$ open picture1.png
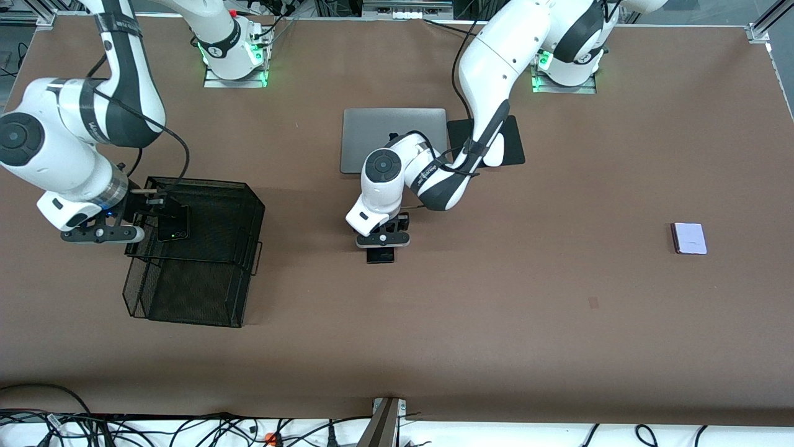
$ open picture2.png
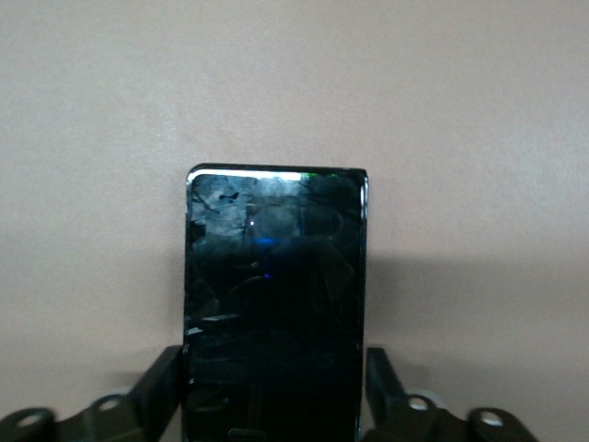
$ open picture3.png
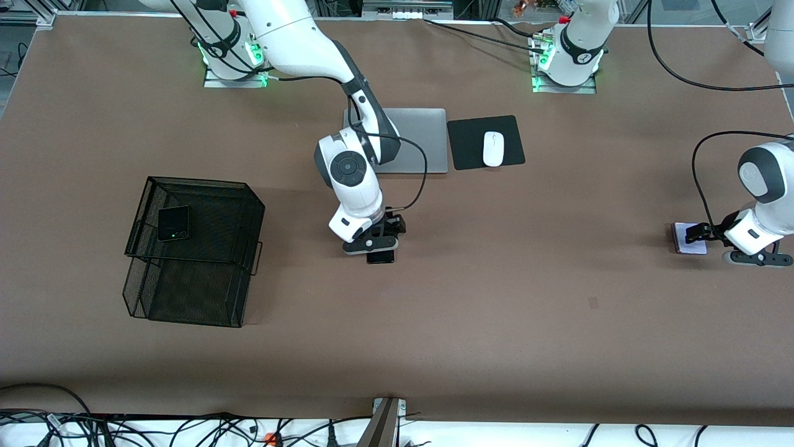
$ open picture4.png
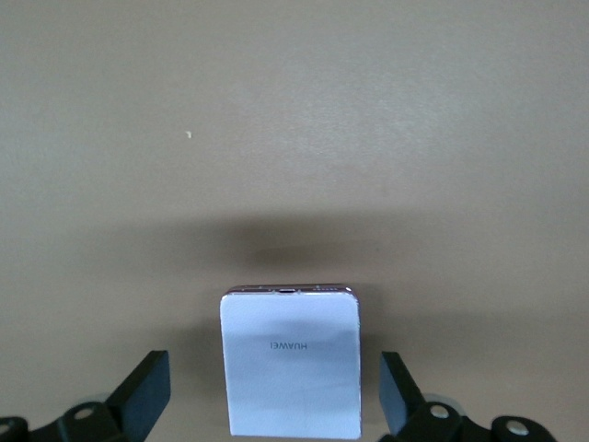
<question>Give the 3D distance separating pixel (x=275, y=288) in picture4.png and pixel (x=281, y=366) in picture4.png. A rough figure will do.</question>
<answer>The distance is about 4 centimetres.</answer>
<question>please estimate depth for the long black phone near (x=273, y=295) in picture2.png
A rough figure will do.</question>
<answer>That's 13 centimetres.</answer>
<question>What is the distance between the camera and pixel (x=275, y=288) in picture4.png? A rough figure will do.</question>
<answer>The depth is 19 centimetres.</answer>
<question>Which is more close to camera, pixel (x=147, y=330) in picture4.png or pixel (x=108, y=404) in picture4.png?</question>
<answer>Closer: pixel (x=108, y=404) in picture4.png</answer>
